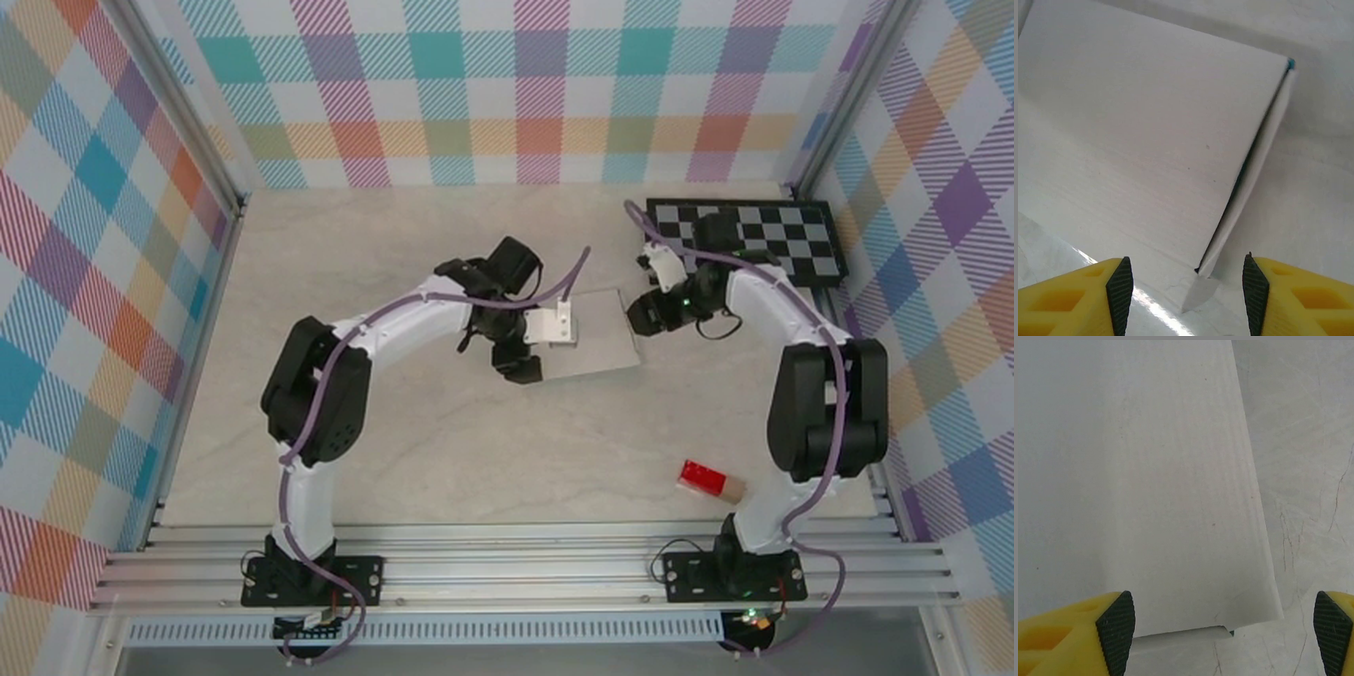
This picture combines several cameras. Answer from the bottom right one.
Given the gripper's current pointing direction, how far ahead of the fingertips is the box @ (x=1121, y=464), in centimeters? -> 6.0 centimeters more.
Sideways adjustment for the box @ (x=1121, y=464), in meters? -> My estimate is 0.047 meters to the left.
